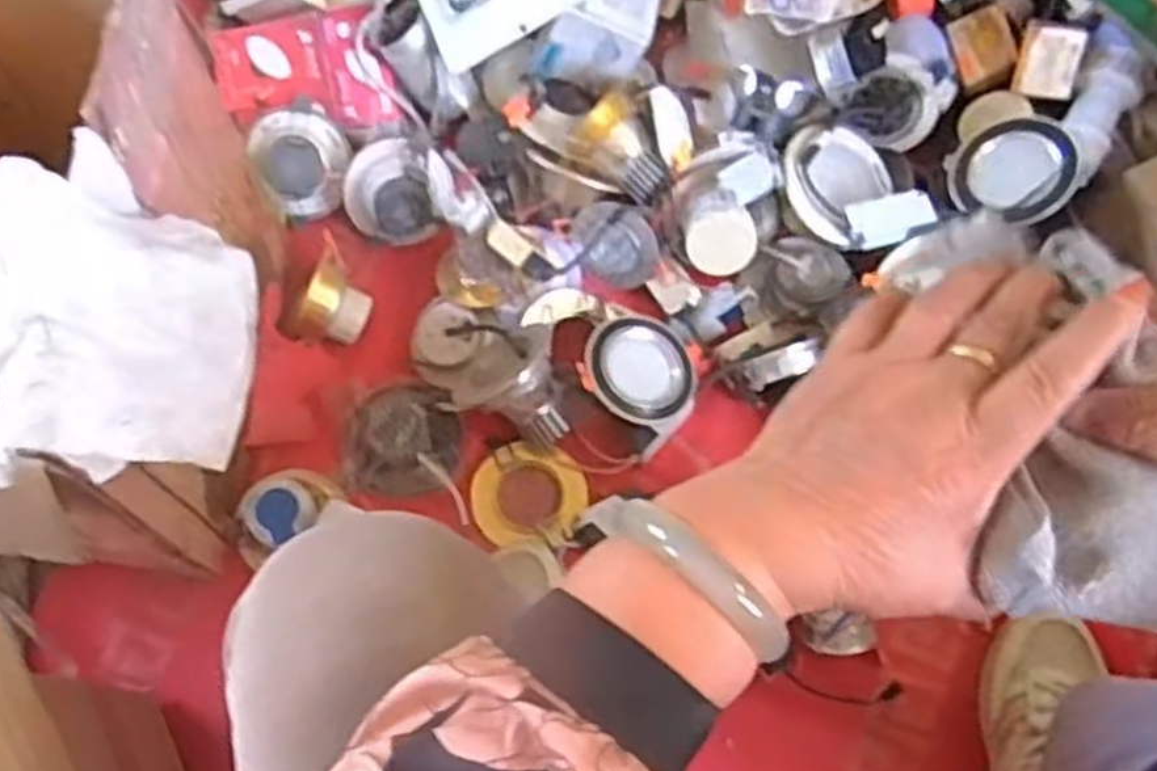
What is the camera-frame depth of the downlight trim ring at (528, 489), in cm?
89.0
